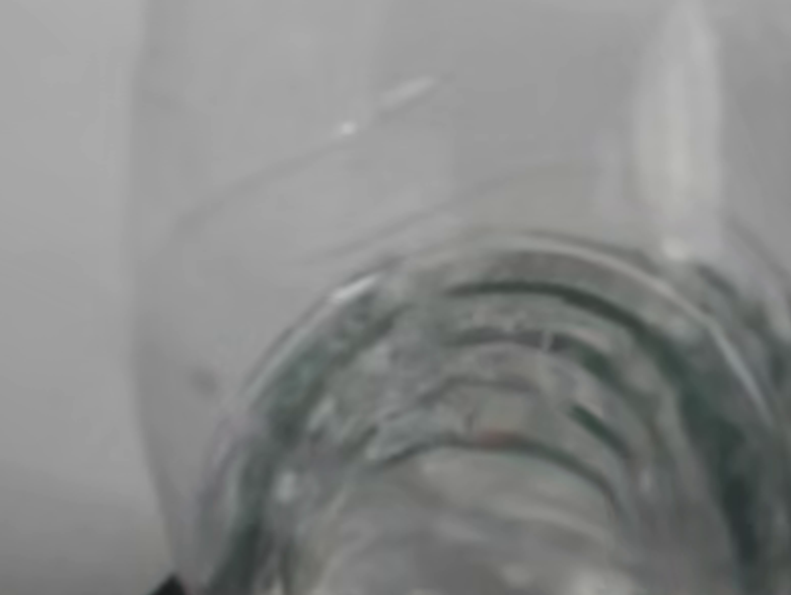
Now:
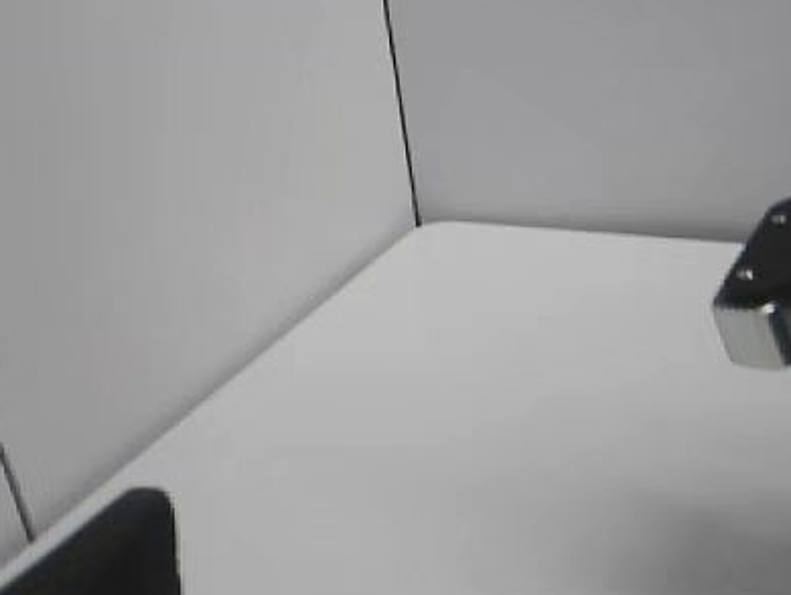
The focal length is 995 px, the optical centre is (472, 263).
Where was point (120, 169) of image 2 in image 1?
out of view
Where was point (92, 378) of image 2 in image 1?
out of view
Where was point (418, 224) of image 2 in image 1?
out of view
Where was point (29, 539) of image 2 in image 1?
out of view
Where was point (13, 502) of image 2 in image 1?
out of view
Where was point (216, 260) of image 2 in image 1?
out of view
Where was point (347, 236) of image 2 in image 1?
out of view
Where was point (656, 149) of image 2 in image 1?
out of view
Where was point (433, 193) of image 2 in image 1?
out of view
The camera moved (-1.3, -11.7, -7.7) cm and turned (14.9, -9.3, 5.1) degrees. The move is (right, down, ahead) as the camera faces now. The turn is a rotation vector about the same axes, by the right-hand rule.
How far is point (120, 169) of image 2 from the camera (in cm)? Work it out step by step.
Match in image 1: out of view, so can't triangulate
Estimated depth: about 56.4 cm
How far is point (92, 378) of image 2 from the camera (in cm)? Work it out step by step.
Match in image 1: out of view, so can't triangulate
Estimated depth: about 54.7 cm
